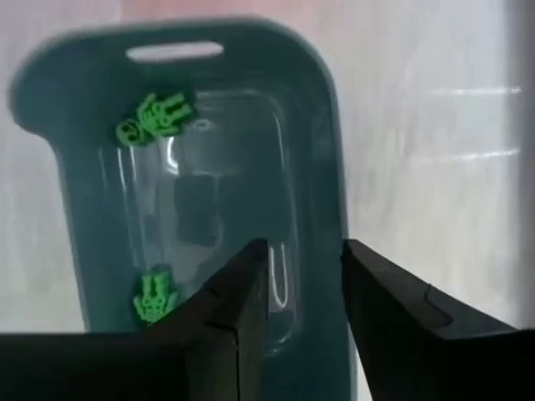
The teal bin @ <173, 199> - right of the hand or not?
No.

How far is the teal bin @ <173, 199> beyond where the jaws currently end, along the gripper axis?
Approximately 6.8 centimeters.

